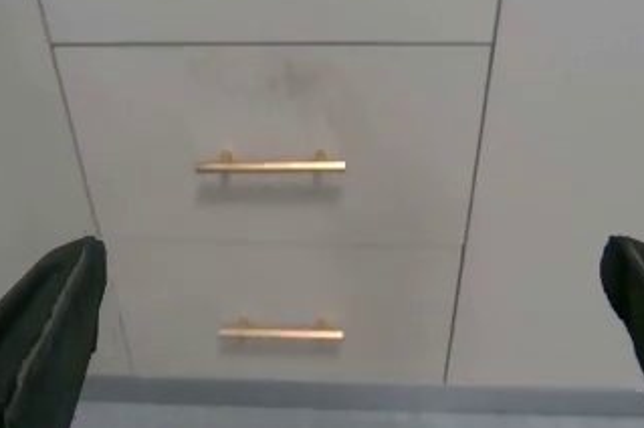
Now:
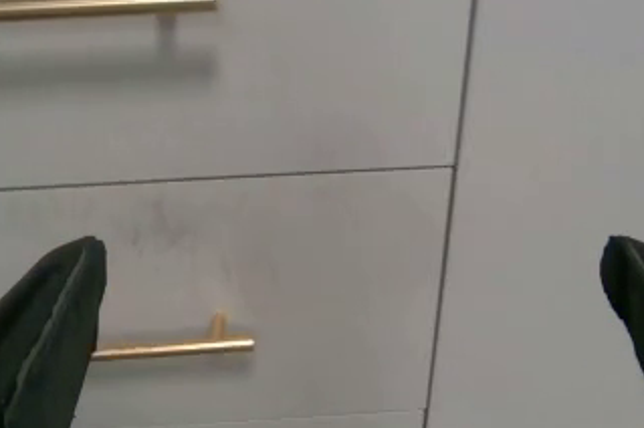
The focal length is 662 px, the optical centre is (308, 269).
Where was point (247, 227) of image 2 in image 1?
[346, 81]
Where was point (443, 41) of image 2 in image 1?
out of view
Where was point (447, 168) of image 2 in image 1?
[487, 46]
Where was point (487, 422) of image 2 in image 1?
[509, 266]
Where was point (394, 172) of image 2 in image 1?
[449, 45]
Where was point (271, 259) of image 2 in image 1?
[360, 108]
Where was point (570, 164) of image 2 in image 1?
[571, 46]
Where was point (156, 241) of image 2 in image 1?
[285, 88]
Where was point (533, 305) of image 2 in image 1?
[545, 162]
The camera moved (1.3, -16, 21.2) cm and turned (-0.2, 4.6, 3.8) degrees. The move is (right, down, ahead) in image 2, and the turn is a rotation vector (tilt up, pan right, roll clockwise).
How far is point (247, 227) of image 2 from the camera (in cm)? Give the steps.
Same point in image 1: (346, 81)
Lens distortion: small
Without the rotation = (346, 81) rotated by (0.2, -4.6, -3.8) degrees = (280, 78)
Parallax in y = 78 - 227 = -149 px
Pixels from centre = 78 - 269 = -191 px
Depth = (focal length * move down - pixels from centre * move ahead) / parallax = (662 * (-16) - (-191) * 21.2) / (-149) = (-10592 - (-4049.2)) / (-149) = -6542.8 / (-149) = 43.9 cm
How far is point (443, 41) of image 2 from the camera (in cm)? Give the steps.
Same point in image 1: out of view, so can't triangulate
Depth: about 37.1 cm
